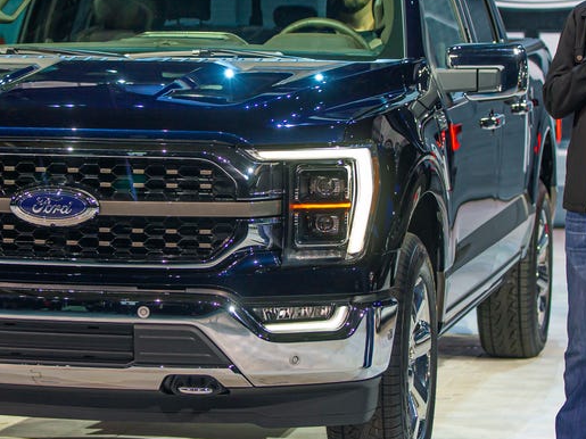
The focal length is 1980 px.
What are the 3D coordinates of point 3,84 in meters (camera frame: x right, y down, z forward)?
(-0.88, -0.41, 5.98)

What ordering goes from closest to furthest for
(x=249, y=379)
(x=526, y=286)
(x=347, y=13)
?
(x=249, y=379), (x=347, y=13), (x=526, y=286)

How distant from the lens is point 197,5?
22.8ft

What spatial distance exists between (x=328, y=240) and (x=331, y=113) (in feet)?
1.26

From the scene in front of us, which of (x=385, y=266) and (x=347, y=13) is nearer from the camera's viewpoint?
(x=385, y=266)

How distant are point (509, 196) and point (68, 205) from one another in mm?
2719

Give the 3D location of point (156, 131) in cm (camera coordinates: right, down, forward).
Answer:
(-38, -25, 557)

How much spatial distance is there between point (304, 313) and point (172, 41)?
1564 millimetres

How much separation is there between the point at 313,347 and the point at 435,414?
2047mm

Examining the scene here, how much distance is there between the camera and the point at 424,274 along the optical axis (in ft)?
20.1

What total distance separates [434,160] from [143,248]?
1113 mm

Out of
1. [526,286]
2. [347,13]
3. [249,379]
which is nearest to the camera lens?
[249,379]

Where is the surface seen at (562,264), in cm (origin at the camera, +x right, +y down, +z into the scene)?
(168, 28, 1244)

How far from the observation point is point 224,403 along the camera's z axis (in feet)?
18.4

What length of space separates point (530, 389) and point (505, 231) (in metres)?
0.71

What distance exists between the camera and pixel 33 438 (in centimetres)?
694

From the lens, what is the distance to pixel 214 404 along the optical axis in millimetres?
5629

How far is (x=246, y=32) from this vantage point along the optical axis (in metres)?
6.86

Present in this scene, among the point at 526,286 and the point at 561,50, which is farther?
the point at 526,286

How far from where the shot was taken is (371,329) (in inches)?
221

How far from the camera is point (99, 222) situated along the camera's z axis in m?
5.60

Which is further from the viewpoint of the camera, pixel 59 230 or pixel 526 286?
pixel 526 286

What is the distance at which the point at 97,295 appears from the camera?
555 cm
